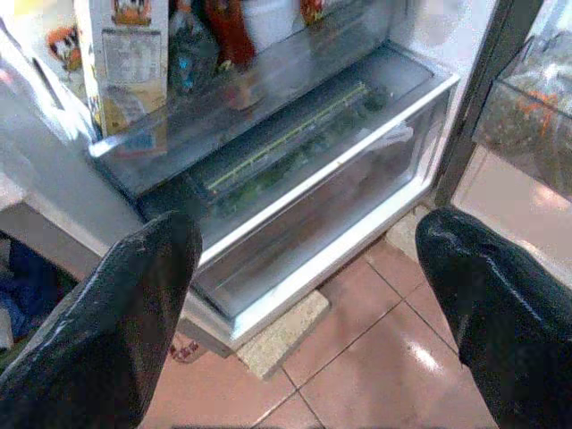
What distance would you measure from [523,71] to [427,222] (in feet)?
1.27

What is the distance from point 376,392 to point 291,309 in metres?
0.23

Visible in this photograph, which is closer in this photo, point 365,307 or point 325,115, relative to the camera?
point 325,115

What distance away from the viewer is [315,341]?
2.493 ft

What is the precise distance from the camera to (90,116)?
393 millimetres

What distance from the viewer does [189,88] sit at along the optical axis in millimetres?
404

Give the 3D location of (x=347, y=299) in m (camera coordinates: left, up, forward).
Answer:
(-0.128, -0.189, 0.795)

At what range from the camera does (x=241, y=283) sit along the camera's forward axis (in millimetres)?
595

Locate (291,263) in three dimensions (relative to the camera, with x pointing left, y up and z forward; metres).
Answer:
(-0.007, -0.094, 0.688)

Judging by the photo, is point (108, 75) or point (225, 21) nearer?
point (108, 75)

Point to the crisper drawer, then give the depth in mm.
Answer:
[304, 170], 498 mm

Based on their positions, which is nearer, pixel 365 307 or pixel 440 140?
pixel 440 140

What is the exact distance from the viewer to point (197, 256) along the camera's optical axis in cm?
10.3

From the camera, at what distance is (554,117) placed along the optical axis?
0.36 meters

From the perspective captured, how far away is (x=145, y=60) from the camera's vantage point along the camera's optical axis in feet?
1.19

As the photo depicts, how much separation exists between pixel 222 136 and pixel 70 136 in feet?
0.59

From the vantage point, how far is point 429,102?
0.54 m

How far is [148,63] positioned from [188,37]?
0.05 meters
